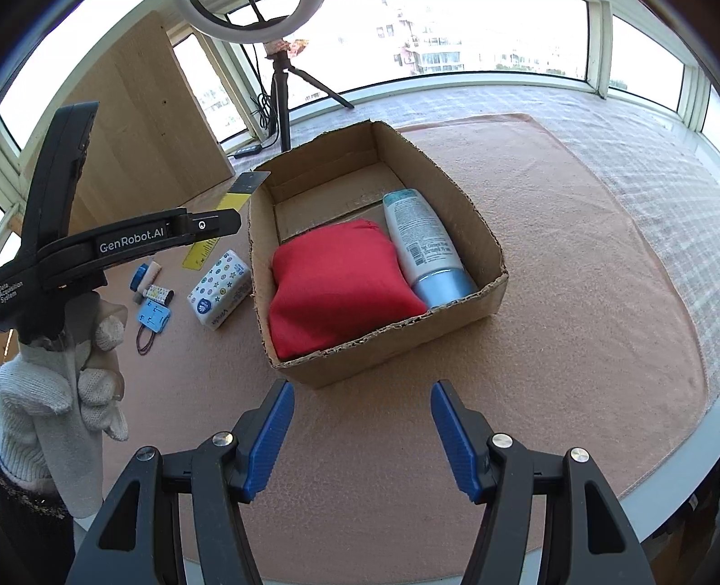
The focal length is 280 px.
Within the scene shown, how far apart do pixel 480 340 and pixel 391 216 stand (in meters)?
0.134

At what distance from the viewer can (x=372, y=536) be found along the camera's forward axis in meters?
0.144

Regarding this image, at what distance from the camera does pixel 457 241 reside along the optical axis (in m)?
0.231

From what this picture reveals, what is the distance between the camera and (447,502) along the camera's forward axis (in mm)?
147

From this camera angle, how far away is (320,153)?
0.316 m

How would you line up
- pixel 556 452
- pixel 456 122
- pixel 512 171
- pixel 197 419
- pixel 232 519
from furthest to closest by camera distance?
pixel 456 122 → pixel 512 171 → pixel 197 419 → pixel 556 452 → pixel 232 519

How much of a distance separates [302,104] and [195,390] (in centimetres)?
59.0

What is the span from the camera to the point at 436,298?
0.189 m

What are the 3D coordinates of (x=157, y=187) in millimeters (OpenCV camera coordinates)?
(-409, -222, 429)

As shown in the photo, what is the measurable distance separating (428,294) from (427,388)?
70 mm

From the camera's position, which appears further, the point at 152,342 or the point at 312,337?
the point at 152,342

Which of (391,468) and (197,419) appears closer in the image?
(391,468)

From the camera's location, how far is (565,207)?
0.802 feet

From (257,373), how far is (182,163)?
1.442 feet

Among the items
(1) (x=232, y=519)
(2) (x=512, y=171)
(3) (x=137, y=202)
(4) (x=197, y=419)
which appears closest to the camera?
(1) (x=232, y=519)

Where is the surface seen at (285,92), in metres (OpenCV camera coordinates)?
(-0.123, -0.337, 0.369)

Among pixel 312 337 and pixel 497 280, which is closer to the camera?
pixel 497 280

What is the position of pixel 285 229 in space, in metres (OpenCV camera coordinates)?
(-0.085, -0.073, 0.309)

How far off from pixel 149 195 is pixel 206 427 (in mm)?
494

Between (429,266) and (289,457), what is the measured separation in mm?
185

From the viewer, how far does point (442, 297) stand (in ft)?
0.618

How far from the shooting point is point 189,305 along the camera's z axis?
1.009 feet

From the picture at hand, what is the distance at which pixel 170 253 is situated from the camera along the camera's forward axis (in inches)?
15.31
